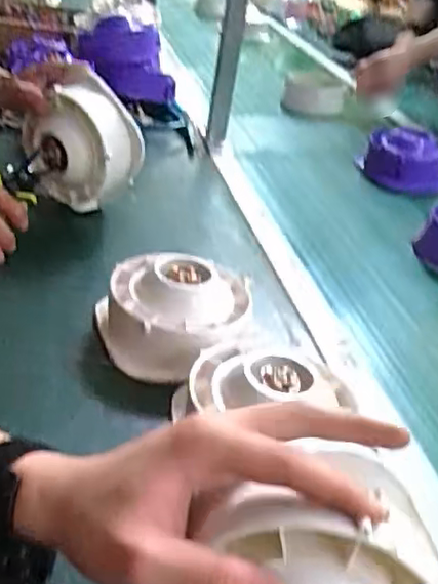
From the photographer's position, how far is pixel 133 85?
110.7 centimetres

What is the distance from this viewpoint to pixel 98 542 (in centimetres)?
27.1

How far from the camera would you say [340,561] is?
10.53 inches

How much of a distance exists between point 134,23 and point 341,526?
1108 mm

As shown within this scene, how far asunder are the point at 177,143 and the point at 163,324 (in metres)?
0.57

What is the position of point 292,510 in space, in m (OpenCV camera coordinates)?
(0.031, 0.093, 0.275)

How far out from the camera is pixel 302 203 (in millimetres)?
945

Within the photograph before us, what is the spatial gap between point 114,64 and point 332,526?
97.2cm

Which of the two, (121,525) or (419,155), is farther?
(419,155)

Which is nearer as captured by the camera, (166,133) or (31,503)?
(31,503)

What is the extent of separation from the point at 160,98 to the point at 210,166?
0.20m

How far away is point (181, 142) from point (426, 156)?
1.279 feet

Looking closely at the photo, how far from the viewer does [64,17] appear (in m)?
1.31

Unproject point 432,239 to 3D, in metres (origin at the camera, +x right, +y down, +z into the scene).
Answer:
(0.277, -0.068, 0.877)

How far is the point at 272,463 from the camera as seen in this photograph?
0.28m

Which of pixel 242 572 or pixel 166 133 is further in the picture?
pixel 166 133

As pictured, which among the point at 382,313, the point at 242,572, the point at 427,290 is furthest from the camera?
the point at 427,290

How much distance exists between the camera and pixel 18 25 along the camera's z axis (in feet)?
4.17

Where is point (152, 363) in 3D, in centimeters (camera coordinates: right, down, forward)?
(-5.8, 6.1, 55.2)

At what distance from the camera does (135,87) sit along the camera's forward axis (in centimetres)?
110.8

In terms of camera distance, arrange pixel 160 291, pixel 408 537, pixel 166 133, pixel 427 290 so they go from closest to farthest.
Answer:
pixel 408 537 < pixel 160 291 < pixel 427 290 < pixel 166 133

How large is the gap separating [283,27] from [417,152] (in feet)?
3.68

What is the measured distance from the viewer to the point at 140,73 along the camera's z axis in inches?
43.18
